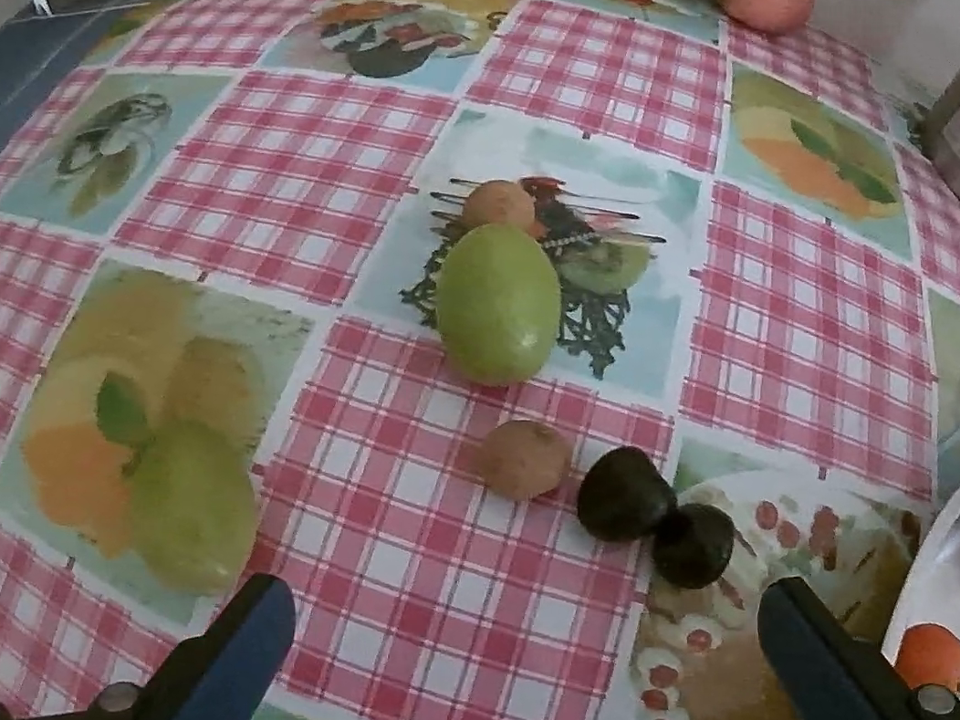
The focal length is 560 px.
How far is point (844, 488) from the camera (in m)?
0.184
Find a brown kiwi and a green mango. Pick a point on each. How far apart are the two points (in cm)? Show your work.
Brown kiwi: pixel (526, 461), depth ≈ 15.6 cm
Green mango: pixel (499, 306), depth ≈ 15.8 cm
Gap across the image ≈ 4.5 cm
Depth gap = 15.8 - 15.6 = 0.2 cm
Straight-line distance = √(gap across the image² + depth gap²) = √(4.5² + 0.2²) = 4.5 cm
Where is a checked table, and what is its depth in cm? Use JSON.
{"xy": [422, 593], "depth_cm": 15.9}
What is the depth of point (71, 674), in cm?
12.9
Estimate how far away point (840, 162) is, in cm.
24.9
